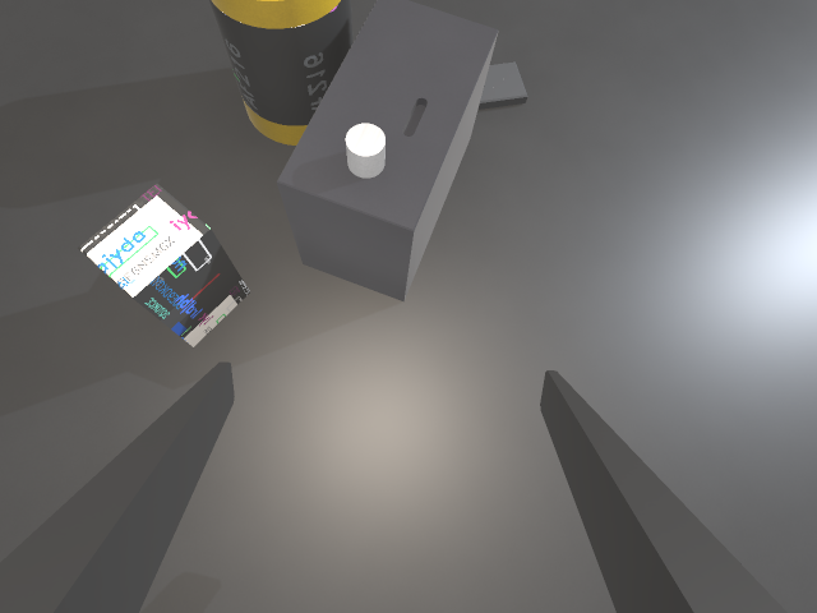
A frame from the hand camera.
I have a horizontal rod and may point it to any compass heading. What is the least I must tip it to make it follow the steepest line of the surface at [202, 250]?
90 deg
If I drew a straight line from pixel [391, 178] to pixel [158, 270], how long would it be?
0.083 metres
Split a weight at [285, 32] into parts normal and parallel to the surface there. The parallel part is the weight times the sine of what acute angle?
89 deg
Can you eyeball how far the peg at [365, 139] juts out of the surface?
0.012 metres
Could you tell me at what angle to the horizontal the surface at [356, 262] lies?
90 deg
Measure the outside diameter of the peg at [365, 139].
0.013 metres
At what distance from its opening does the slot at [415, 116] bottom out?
0.004 metres
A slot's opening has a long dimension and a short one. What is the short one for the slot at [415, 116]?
0.004 metres
